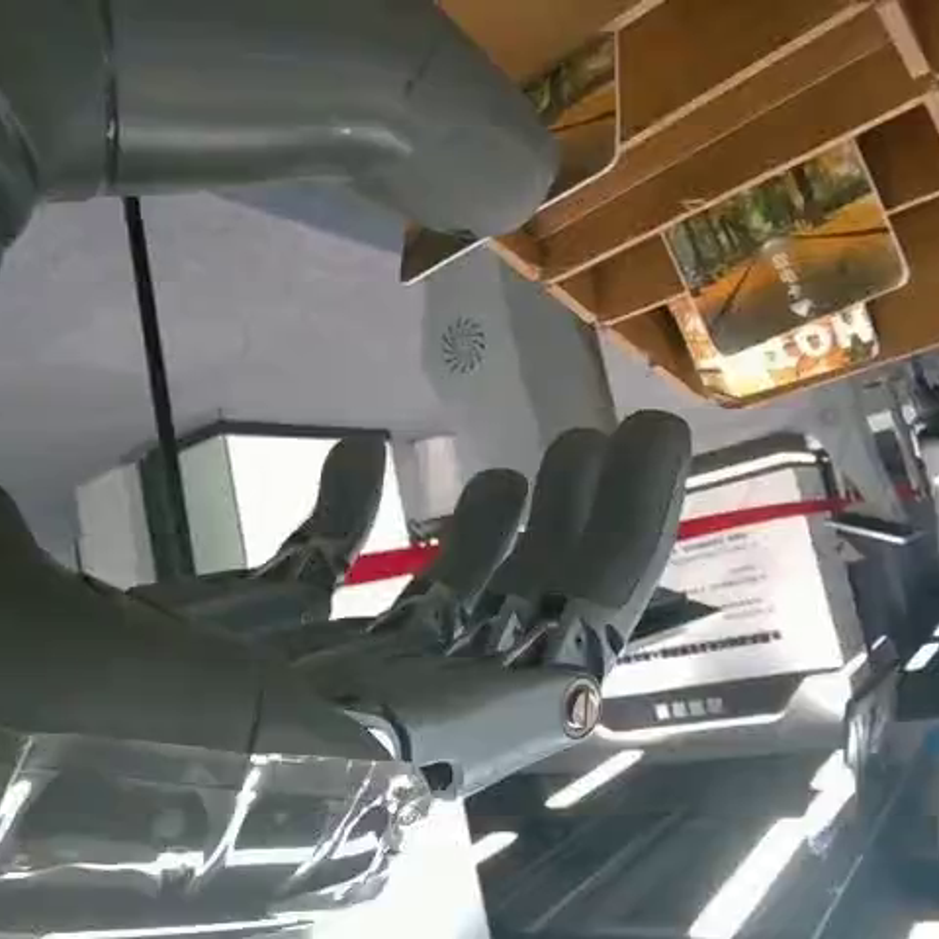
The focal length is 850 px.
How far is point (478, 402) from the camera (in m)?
1.395
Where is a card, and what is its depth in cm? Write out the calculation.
Position in the image: (789, 253)
Endpoints: (688, 293), (884, 209)
Span in pixels = sqrt((884 - 688)**2 + (293 - 209)**2) = 213 px
Real span ~ 5.4 cm
Depth = focal length * real span / span in pixels = 850 * 5.4 / 213 = 21.5 cm
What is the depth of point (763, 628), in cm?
796.7
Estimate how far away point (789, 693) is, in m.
7.818
